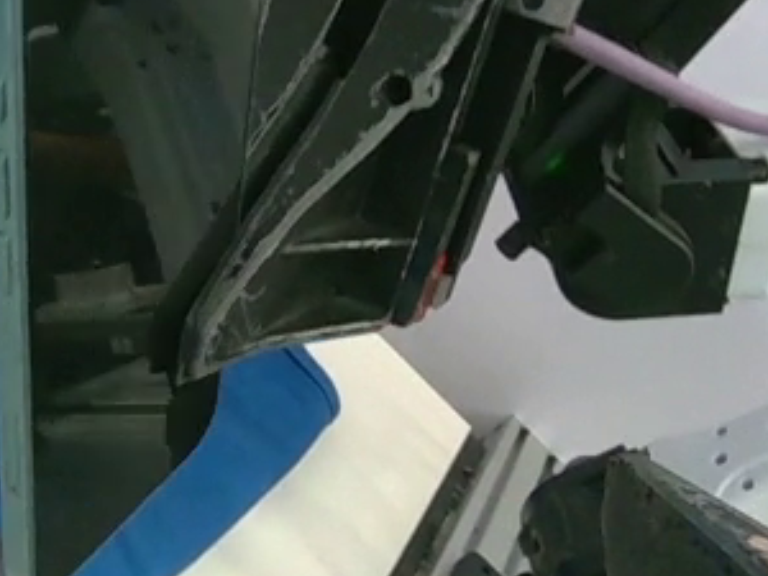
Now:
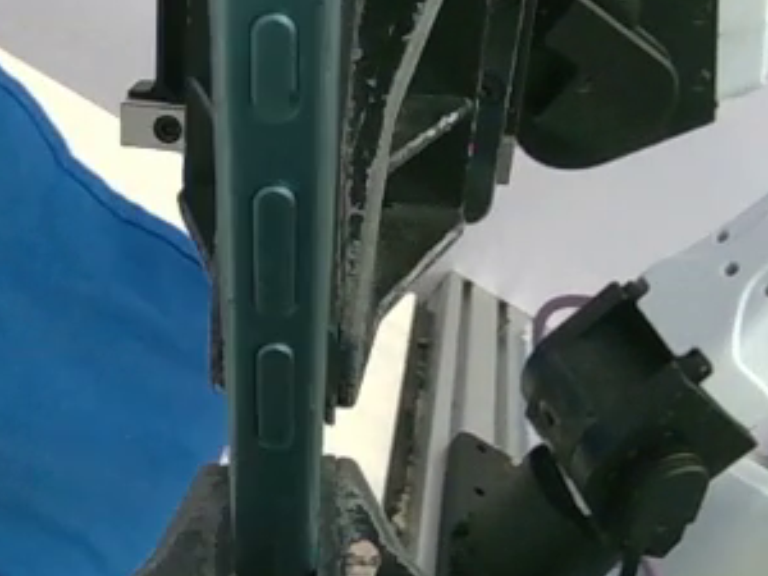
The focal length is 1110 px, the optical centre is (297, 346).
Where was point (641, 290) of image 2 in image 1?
[640, 456]
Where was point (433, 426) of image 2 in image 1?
[451, 542]
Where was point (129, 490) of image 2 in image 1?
[161, 501]
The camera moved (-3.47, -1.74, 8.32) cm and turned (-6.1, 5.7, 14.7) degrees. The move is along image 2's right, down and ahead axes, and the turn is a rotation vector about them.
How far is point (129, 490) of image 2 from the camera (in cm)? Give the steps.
In image 1: (161, 501)
Lens distortion: small
Corrected for the turn = (161, 501) rotated by (6.1, -5.7, -14.7) degrees = (80, 428)
Disparity in y = 428 - 490 = -62 px
Pixels from centre = 428 - 346 = 82 px
Depth = (focal length · move down - pixels from centre · move ahead) / disparity = (1110 · (-1.74) - 82 · 8.32) / (-62) = (-1931.4 - 682.24) / (-62) = -2613.64 / (-62) = 42.2 cm
